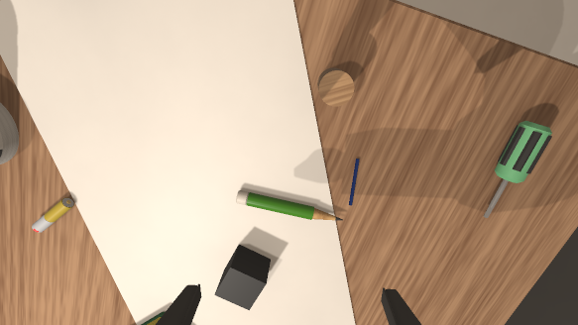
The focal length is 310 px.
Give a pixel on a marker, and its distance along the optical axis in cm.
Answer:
(283, 206), 26.1 cm

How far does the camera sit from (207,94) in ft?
0.801

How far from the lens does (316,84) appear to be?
0.783ft

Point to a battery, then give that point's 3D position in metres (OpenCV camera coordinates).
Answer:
(53,215), at (-0.207, 0.047, 0.278)

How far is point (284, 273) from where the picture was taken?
0.976 feet

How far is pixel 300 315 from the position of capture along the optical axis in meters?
0.314

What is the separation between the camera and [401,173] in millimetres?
258

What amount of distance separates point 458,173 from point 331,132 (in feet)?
0.366

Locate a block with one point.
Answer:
(244, 277)

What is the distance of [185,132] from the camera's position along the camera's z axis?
0.256 metres

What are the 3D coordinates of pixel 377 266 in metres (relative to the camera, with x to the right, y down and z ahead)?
(0.083, 0.098, 0.291)

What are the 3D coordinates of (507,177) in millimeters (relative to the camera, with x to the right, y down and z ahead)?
(166, 12, 234)

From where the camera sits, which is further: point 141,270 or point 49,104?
point 141,270

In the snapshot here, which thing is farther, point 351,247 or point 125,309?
point 125,309

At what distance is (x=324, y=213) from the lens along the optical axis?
10.43 inches

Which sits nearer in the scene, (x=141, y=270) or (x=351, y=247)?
(x=351, y=247)

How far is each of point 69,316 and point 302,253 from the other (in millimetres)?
263

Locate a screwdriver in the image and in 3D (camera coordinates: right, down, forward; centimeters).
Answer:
(520,156), at (17.1, -0.5, 22.7)

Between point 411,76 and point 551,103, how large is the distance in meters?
0.108

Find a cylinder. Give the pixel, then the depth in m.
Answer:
(335, 87), 0.206 m

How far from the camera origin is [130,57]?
0.239 m

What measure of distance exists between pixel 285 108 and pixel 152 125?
0.109m
